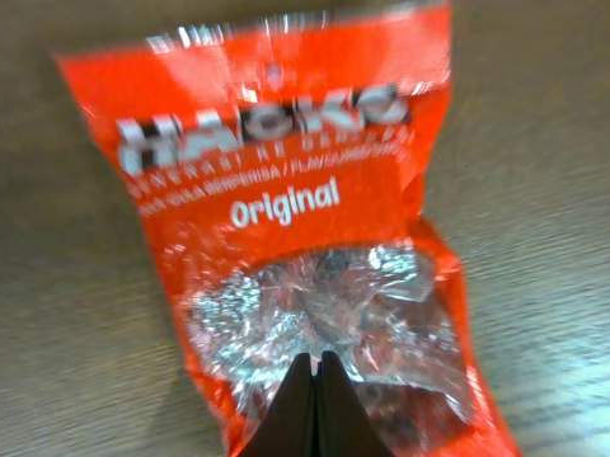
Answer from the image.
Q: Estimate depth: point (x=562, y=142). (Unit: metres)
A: About 0.158 metres from the camera.
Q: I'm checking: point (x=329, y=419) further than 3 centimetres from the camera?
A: yes
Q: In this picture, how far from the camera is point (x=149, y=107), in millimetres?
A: 141 millimetres from the camera.
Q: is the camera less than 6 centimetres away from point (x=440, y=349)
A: no
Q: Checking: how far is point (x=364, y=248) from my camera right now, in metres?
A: About 0.142 metres from the camera.
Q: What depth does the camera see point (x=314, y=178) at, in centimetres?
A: 14.1 centimetres from the camera.
